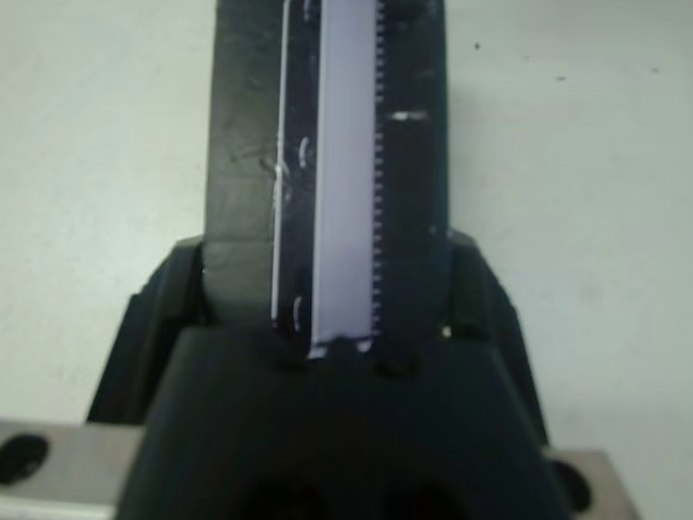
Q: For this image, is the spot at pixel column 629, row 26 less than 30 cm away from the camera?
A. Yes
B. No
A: A
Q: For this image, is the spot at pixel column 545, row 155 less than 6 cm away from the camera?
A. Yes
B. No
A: B
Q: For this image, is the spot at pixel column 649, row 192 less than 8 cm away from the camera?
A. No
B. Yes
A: A
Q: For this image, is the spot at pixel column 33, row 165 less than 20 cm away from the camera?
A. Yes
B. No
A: A
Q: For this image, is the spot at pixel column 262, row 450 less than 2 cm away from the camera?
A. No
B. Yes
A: A
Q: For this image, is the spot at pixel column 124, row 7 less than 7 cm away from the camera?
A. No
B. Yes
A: A
